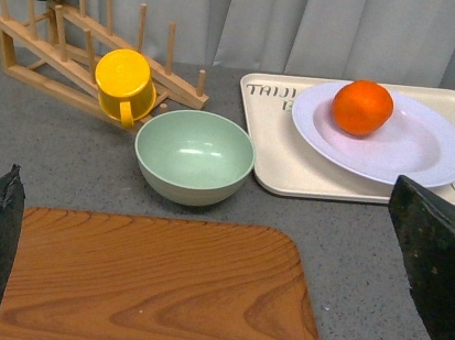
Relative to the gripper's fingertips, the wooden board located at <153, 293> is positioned 17 mm to the left, 270 mm down and 179 mm forward.
